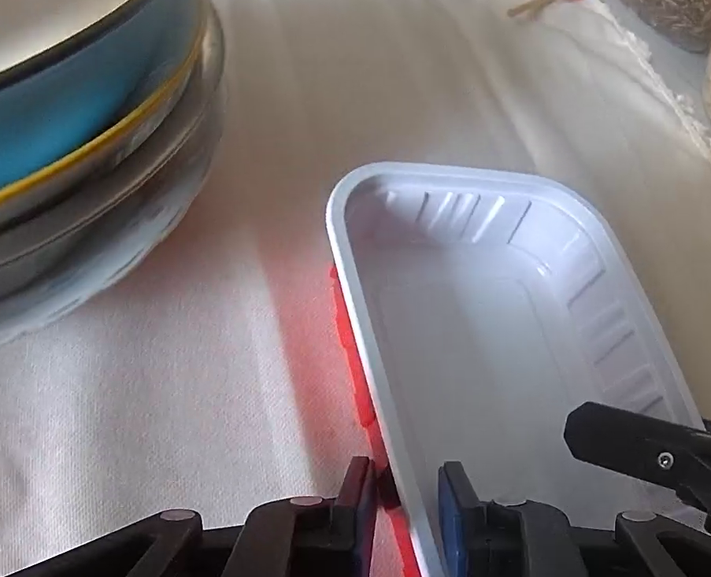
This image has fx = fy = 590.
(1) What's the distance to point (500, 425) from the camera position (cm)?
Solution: 18.2 centimetres.
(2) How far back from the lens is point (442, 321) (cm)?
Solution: 19.7 centimetres.
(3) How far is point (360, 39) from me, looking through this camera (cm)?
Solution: 29.9 centimetres.
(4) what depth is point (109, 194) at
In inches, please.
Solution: 5.0 inches.
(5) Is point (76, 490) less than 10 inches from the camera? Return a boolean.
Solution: True
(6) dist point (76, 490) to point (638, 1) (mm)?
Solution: 608 millimetres.
